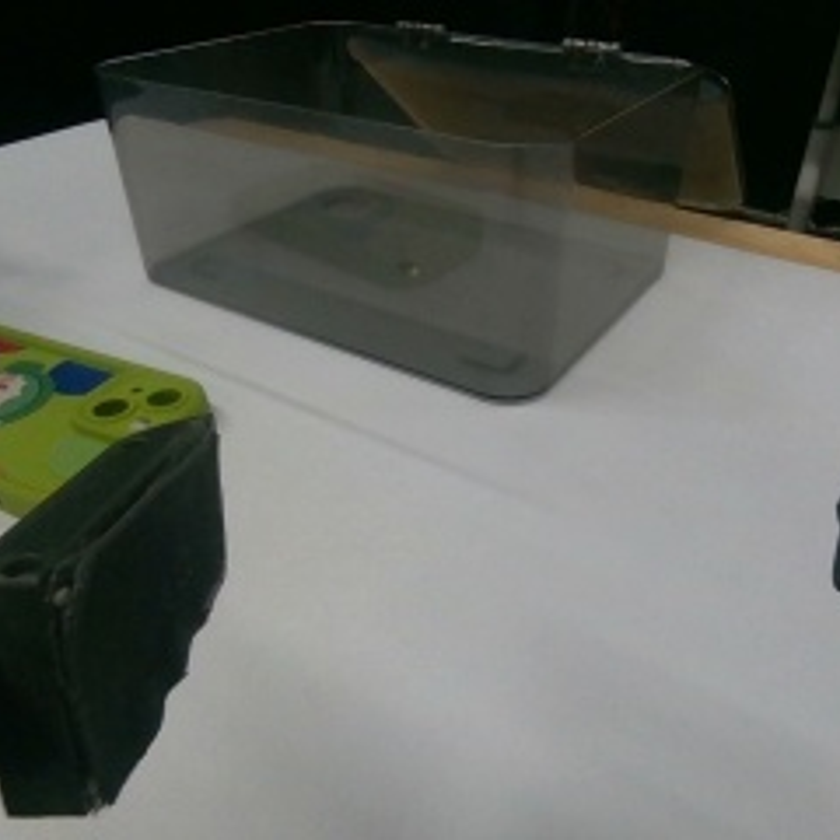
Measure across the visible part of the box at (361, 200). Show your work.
Real size ≈ 24.7 cm
Opposite edges: (123, 175), (662, 233)
Size in the image = √((662 − 123)² + (233 − 175)²) = 542 px
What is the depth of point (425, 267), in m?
0.278
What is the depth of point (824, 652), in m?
0.201
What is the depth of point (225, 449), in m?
0.270
